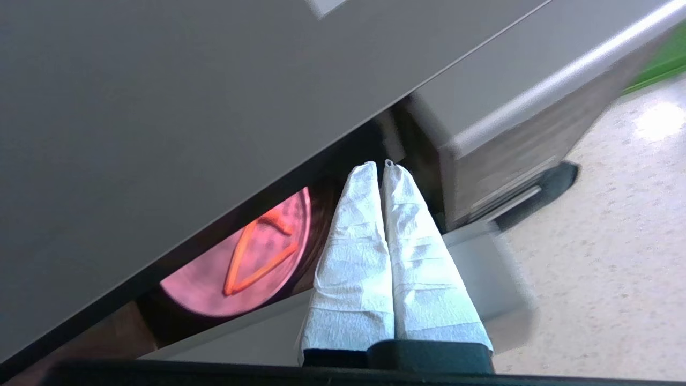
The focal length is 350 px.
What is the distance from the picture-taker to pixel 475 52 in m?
0.126

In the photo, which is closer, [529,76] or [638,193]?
[529,76]

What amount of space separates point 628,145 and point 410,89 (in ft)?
1.180

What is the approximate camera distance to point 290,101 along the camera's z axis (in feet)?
0.475

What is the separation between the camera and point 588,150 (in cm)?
37.2

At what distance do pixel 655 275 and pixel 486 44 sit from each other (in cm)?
34.8

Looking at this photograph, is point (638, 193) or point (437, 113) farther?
point (638, 193)

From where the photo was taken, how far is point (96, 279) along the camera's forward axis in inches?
5.97

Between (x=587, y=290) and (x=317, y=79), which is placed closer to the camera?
(x=317, y=79)

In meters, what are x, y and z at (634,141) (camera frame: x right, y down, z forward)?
(0.307, -0.056, 0.360)

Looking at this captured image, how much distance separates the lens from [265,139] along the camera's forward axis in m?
0.145

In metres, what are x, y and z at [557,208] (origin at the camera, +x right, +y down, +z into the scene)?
(0.229, 0.015, 0.367)

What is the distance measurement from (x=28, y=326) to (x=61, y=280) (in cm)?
2.7

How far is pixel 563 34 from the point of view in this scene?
119 millimetres

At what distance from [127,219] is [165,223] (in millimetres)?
21

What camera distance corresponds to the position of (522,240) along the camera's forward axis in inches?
14.57

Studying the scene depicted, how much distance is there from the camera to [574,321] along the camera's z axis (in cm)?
33.7

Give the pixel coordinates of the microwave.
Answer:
(215, 81)
